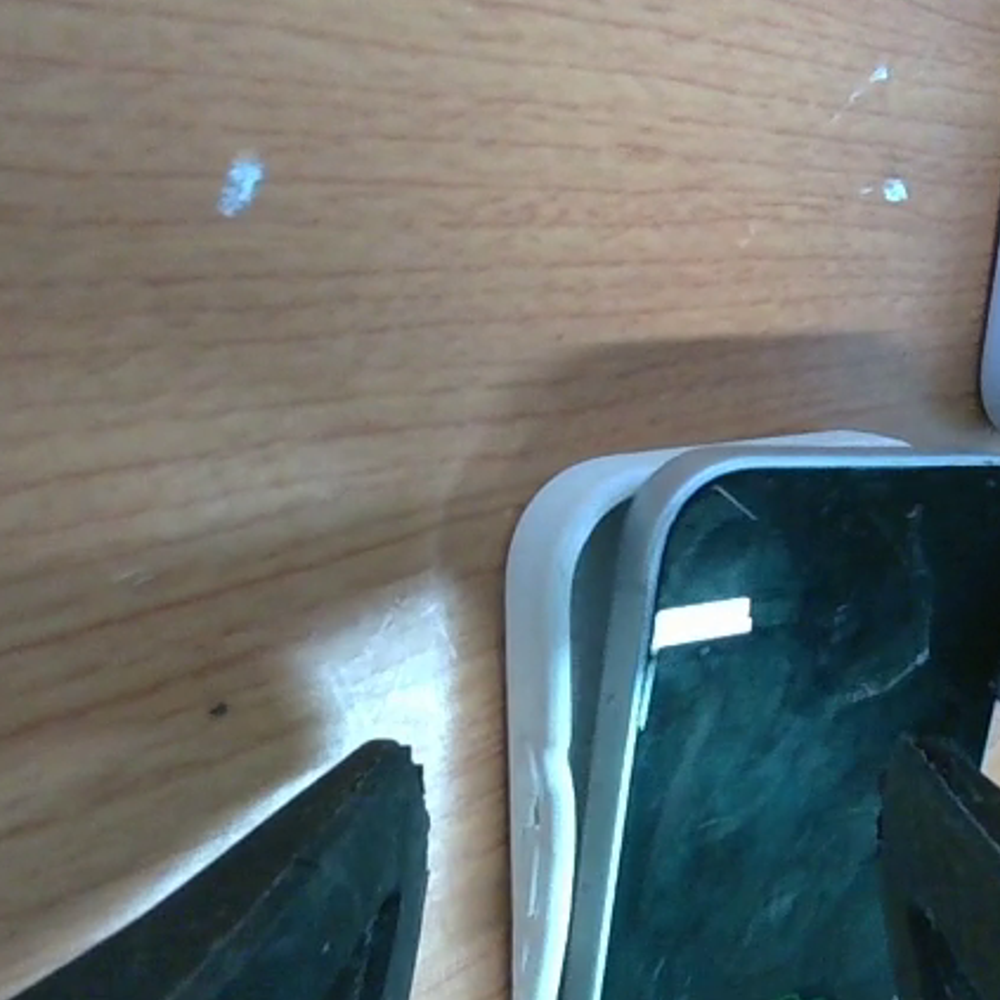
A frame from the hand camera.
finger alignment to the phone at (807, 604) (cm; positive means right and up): [2.0, 0.5]
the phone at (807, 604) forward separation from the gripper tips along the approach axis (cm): 2.8
